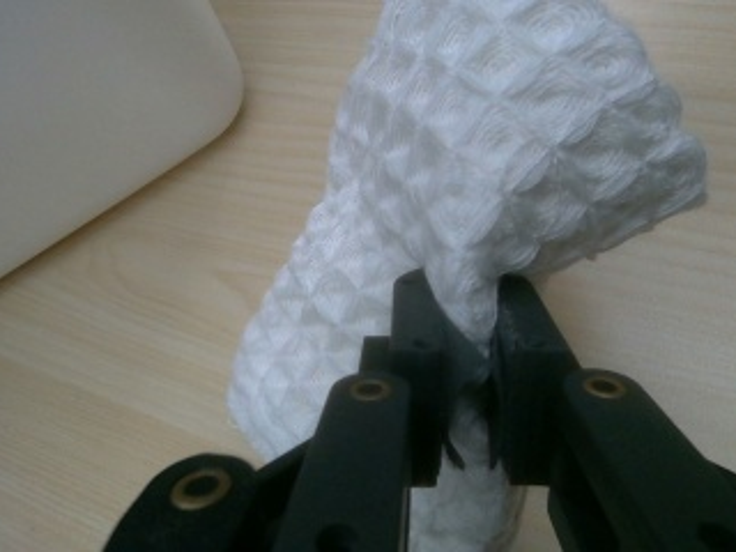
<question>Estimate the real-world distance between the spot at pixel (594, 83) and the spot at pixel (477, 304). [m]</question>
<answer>0.041</answer>
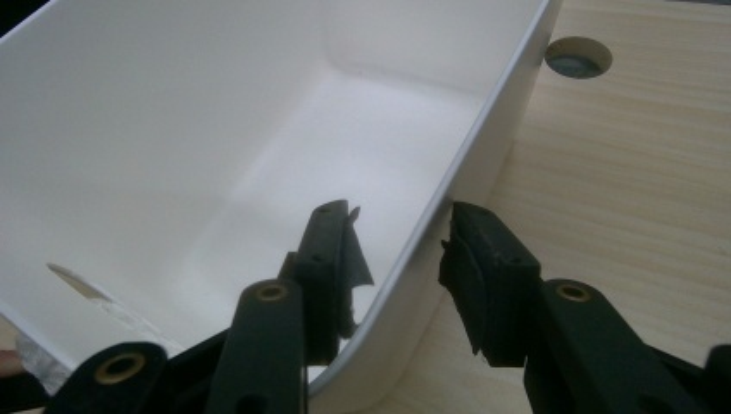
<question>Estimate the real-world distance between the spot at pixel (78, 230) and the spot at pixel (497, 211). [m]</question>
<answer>0.252</answer>
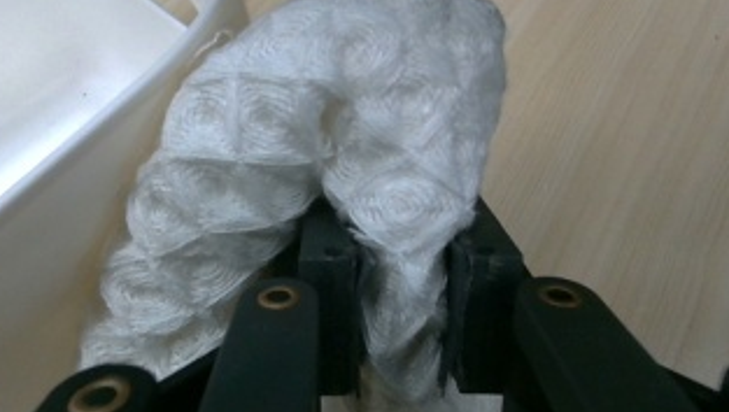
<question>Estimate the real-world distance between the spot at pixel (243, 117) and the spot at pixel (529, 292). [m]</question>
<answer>0.052</answer>
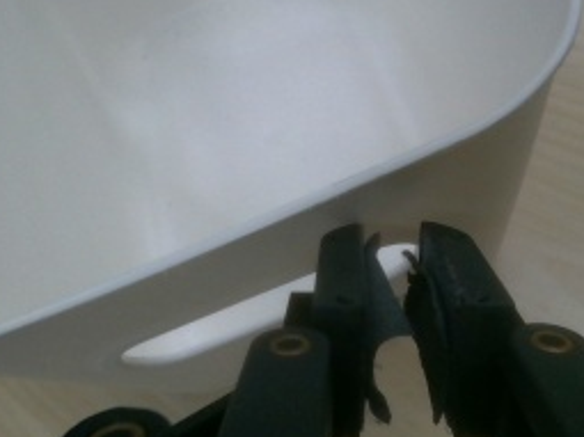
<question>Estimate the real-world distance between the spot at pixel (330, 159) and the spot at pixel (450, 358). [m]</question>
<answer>0.187</answer>
